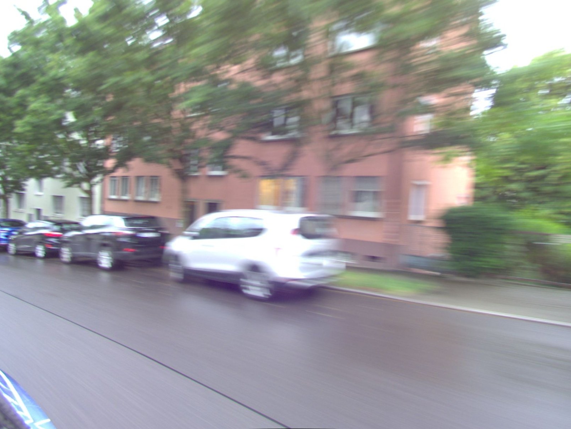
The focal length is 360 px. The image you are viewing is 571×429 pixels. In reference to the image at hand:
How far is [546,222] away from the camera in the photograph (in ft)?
41.6

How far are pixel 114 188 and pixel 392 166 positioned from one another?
1826 centimetres

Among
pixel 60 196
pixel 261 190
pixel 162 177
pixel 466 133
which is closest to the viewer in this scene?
pixel 466 133

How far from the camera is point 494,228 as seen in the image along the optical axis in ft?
31.3

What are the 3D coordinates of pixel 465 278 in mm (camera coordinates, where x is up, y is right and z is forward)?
(-1791, 5202, 10128)

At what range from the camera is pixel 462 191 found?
18.2 m

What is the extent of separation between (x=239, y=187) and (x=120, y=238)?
6.77 m

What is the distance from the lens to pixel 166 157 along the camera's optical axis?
12.6m

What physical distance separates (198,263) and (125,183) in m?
16.7

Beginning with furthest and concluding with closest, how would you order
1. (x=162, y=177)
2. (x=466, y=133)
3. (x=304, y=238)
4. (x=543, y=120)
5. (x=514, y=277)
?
1. (x=162, y=177)
2. (x=543, y=120)
3. (x=514, y=277)
4. (x=466, y=133)
5. (x=304, y=238)

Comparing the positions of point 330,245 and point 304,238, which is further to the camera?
point 330,245

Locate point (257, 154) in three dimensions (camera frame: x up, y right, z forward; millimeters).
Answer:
(2527, -1221, 15446)

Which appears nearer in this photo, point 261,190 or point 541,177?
point 261,190

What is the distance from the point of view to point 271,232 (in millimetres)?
6430

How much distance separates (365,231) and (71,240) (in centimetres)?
960

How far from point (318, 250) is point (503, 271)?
6.32 metres

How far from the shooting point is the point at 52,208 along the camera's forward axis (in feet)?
89.7

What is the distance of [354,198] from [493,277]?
504 cm

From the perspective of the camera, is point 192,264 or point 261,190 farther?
point 261,190

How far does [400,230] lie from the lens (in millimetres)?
11521

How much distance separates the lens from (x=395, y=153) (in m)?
11.5

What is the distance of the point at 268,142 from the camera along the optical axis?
49.4 feet

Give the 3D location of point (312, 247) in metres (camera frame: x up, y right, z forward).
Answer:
(-0.57, 0.48, 6.40)
